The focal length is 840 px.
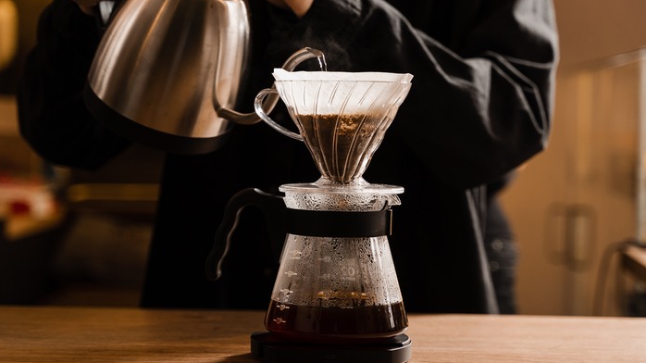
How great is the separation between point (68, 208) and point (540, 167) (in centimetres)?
211

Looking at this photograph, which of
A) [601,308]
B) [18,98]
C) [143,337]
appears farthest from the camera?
[601,308]

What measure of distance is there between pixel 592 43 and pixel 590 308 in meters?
1.12

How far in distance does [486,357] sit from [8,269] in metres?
2.69

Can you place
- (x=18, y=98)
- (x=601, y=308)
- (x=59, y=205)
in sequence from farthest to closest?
(x=59, y=205) > (x=601, y=308) > (x=18, y=98)

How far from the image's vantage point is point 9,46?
3867 mm

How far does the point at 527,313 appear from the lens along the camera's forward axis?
358 centimetres

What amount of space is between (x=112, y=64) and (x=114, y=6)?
0.08 m

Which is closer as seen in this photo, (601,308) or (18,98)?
(18,98)

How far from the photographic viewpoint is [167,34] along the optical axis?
87 cm

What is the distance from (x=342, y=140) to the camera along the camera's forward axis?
80cm

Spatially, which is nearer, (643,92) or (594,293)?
(643,92)

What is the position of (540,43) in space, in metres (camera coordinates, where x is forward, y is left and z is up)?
(1.15, -0.30, 0.19)

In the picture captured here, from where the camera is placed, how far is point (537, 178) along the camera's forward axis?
364 cm

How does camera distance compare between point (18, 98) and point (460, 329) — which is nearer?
point (460, 329)

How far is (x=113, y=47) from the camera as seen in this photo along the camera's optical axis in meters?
0.89

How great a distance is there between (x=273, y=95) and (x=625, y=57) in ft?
7.20

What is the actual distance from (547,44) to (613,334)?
42 centimetres

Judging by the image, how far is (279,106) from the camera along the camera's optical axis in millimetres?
1136

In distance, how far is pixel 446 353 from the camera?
859mm

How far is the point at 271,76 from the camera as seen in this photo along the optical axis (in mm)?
1017

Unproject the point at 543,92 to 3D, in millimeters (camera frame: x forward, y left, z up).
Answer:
(1145, -303, 123)

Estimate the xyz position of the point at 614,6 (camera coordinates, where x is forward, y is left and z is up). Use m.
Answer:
(3.56, -1.25, 0.75)
